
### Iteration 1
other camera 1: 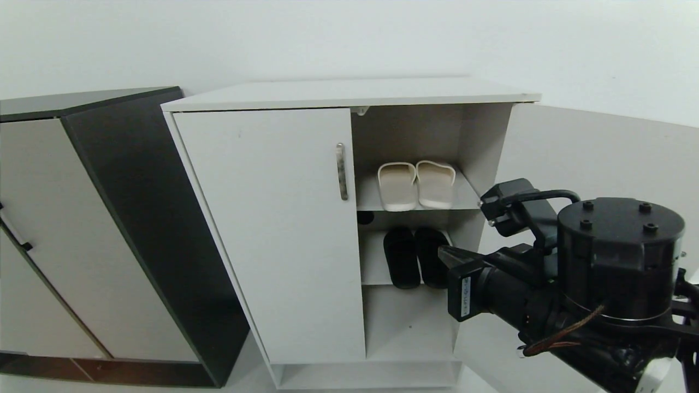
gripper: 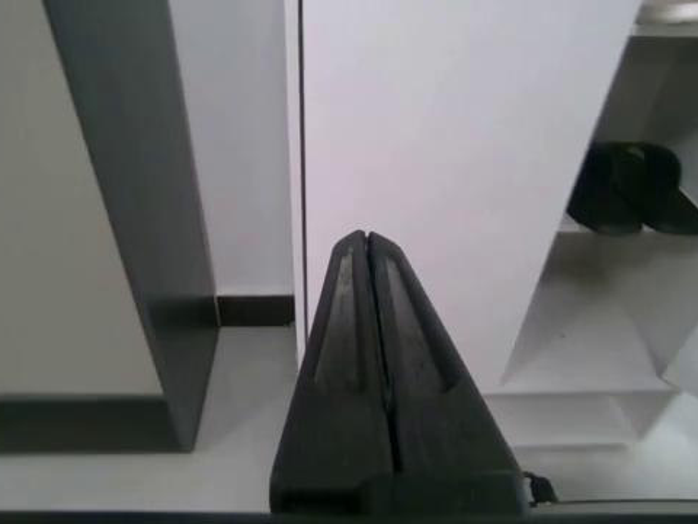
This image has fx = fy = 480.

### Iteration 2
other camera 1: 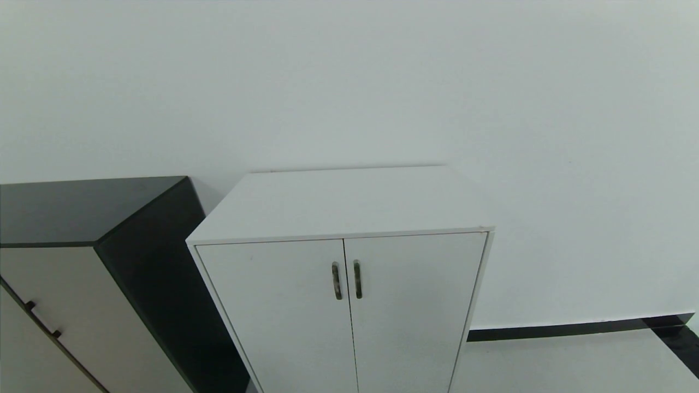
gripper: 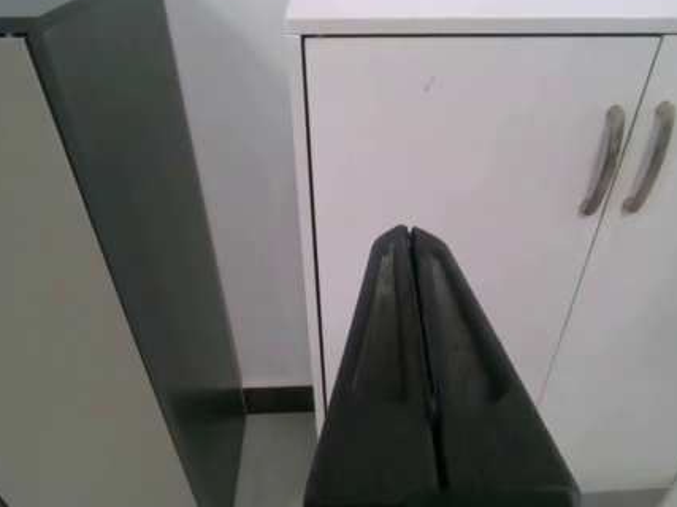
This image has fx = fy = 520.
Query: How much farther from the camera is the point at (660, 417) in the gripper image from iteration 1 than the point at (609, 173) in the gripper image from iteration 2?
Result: 24.8cm
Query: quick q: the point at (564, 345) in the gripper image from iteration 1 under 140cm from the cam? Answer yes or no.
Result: yes
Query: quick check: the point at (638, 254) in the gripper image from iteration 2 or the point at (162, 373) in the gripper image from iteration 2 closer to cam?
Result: the point at (638, 254) in the gripper image from iteration 2
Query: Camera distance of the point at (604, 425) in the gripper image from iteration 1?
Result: roughly 66.4cm
